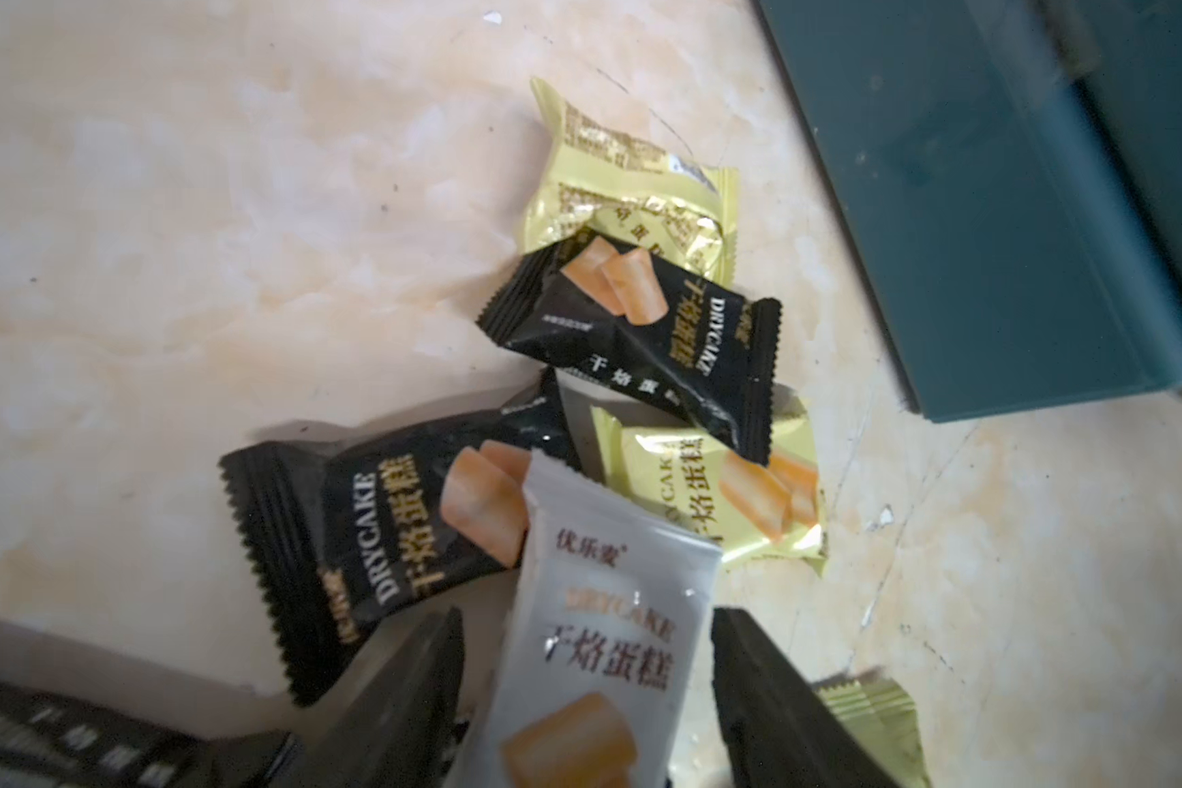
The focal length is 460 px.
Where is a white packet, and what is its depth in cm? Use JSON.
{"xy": [574, 724], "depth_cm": 9.4}
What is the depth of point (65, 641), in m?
0.099
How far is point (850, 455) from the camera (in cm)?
17.0
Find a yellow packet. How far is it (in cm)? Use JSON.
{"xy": [620, 187], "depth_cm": 13.1}
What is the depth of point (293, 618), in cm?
9.9
